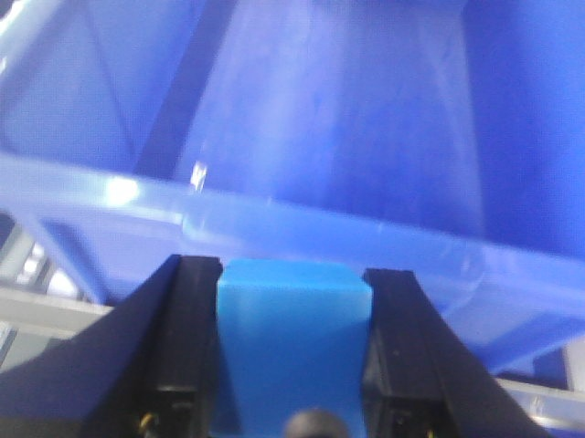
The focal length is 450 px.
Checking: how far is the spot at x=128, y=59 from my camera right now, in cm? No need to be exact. 34
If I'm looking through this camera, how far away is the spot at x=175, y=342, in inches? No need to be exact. 3
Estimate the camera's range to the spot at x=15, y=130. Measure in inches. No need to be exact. 9
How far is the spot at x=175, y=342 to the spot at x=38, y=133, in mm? 202
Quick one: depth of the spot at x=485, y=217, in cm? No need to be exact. 39
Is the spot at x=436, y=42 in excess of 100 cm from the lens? no
